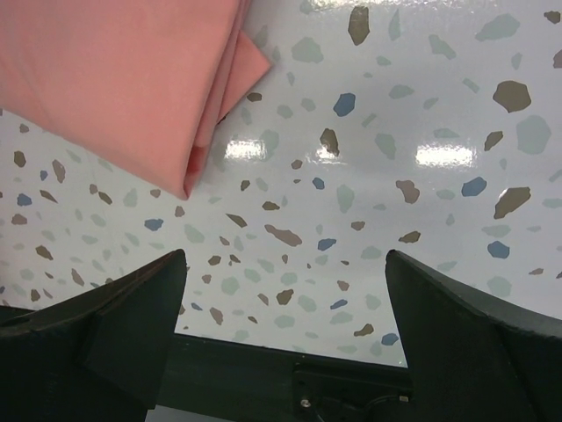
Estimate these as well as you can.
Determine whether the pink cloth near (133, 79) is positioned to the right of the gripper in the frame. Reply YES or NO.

NO.

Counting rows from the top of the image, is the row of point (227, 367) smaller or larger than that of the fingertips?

Larger.

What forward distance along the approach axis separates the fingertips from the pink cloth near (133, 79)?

12.3cm.

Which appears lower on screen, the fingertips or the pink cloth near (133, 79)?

The fingertips.

